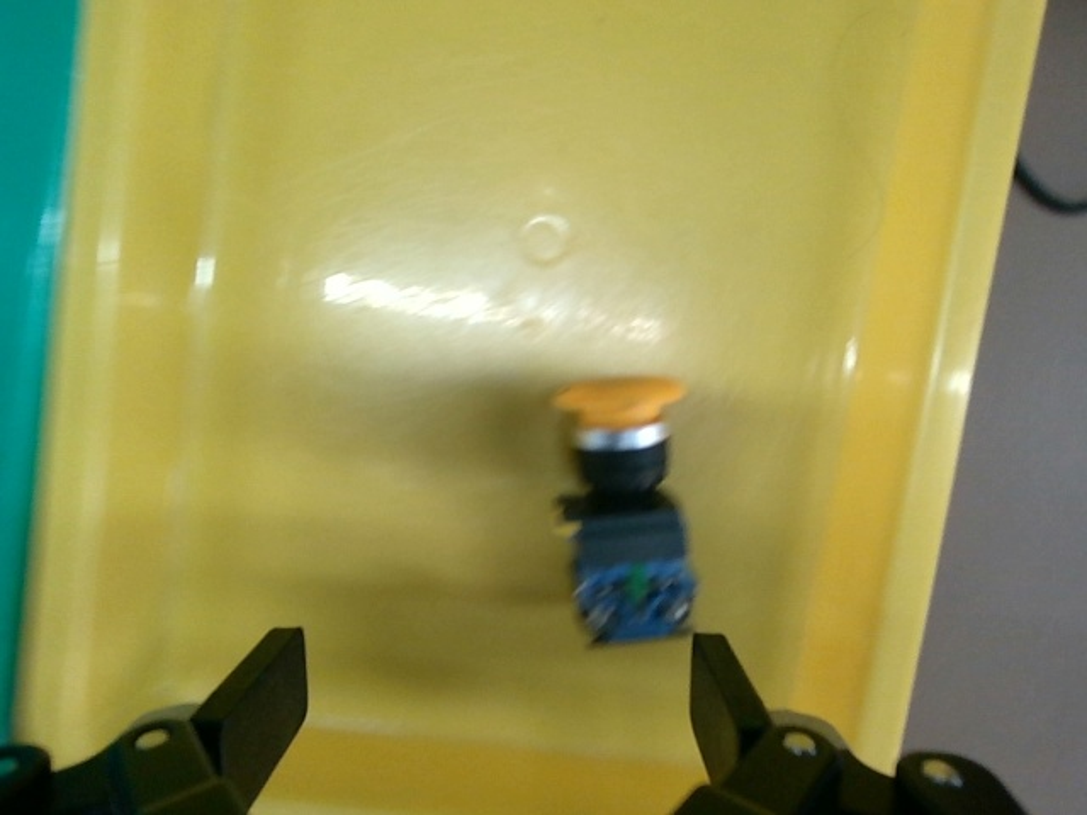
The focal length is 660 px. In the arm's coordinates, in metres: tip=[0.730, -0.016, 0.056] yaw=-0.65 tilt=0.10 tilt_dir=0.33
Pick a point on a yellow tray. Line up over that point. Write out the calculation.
Yellow tray: pixel (367, 224)
Going straight down, the gripper lands at: (505, 581)
Error right in the image ≈ -0.042 m
Error up in the image ≈ 0.119 m
Image right, in the arm's axes = (cos(yaw), sin(yaw)) = (cos(-0.65), sin(-0.65)) = (0.796, -0.605)
Image up, in the arm's axes = (-sin(yaw), cos(yaw)) = (0.605, 0.796)
Move = error right × image right + error up × image up = -0.042 × (0.796, -0.605) + 0.119 × (0.605, 0.796) = (0.039, 0.120) m
New position = tip + move = (0.730, -0.016) + (0.039, 0.120) = (0.769, 0.104) m
Length of the move = √(0.039² + 0.120²) = 0.126 m
Already lined up (within 0.02 m)? 0.126 ≥ 0.02, so no
